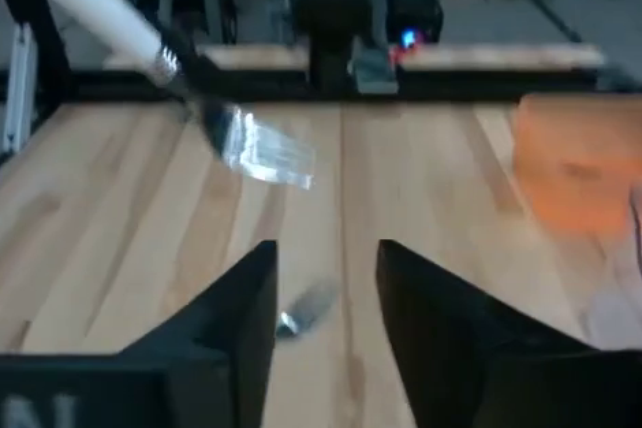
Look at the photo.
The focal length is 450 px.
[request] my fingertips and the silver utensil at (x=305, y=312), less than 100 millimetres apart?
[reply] no
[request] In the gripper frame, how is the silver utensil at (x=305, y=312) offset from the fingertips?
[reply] left 3 millimetres, then down 147 millimetres, then forward 180 millimetres
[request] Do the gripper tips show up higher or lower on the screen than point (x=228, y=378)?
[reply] higher
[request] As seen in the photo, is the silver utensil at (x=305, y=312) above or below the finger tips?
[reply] below
